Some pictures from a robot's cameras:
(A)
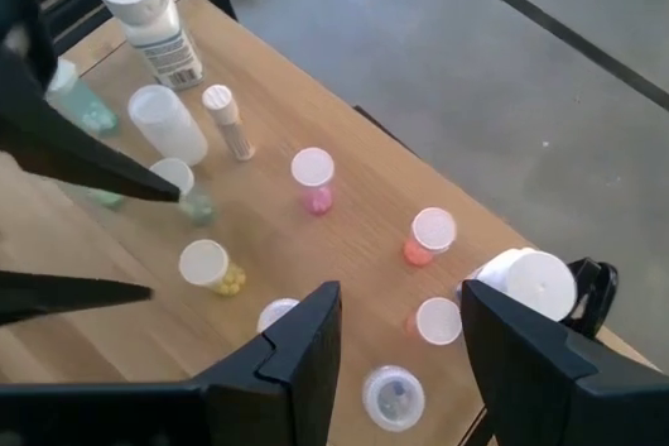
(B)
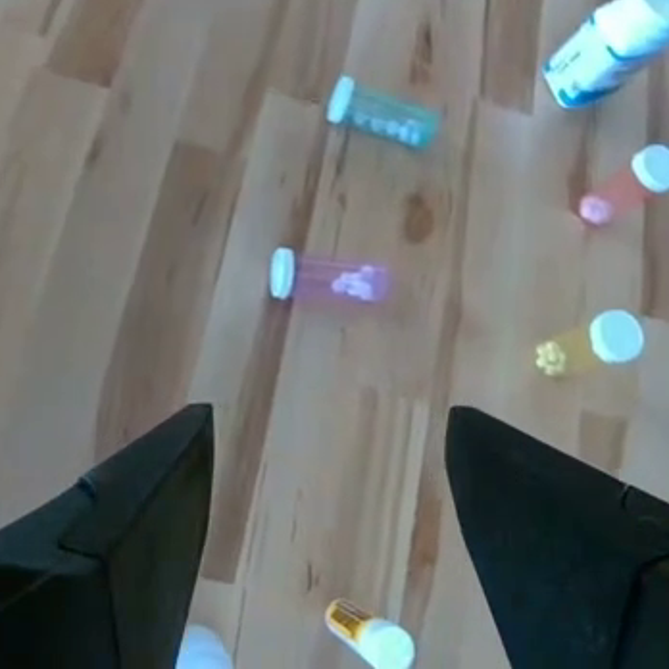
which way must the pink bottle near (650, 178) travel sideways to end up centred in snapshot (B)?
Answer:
Left
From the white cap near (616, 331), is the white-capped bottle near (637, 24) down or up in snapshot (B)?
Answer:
Up
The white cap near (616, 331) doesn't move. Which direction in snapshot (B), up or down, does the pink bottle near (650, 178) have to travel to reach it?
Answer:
Down
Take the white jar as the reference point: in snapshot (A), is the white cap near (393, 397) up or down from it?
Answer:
Down
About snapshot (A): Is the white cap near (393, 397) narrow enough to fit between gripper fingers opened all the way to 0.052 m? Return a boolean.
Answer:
True
